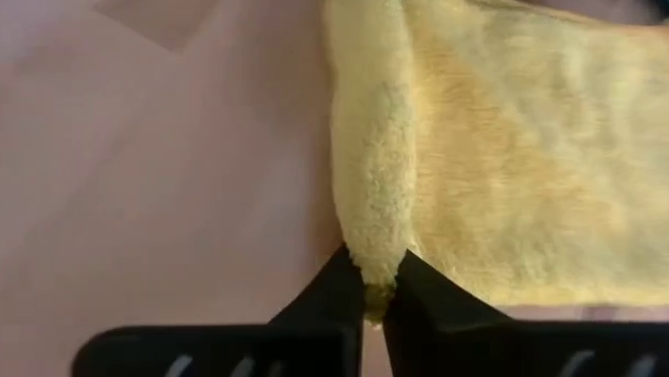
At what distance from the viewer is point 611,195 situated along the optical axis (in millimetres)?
157

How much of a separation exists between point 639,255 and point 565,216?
4.1 centimetres

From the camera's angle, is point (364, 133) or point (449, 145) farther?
point (449, 145)

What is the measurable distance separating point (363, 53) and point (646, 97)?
16.6cm

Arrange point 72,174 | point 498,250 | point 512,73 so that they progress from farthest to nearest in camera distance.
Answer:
point 512,73 → point 498,250 → point 72,174

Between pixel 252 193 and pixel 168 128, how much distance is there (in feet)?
0.11

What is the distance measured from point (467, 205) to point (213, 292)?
9.5 cm

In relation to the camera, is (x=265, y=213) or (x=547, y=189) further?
(x=547, y=189)

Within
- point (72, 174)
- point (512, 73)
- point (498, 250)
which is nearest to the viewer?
point (72, 174)

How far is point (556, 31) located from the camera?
0.18 m

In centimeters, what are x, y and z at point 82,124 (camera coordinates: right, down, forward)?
(-7.7, -1.9, 10.7)

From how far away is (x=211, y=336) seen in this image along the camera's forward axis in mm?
34

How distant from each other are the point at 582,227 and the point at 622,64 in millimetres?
103

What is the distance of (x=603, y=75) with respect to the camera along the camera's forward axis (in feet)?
0.59

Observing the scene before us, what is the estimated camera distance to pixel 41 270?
0.09 metres

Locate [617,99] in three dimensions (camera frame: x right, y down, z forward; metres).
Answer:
(0.144, -0.045, 0.177)

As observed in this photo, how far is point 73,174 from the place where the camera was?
10.2cm

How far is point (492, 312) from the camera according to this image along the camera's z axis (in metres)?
0.06

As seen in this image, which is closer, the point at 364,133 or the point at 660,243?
the point at 364,133

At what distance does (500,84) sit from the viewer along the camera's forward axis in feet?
0.52

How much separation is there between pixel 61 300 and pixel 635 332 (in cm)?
11.8

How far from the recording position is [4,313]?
3.49 inches

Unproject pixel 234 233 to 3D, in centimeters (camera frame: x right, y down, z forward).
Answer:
(-3.1, 1.4, 10.9)
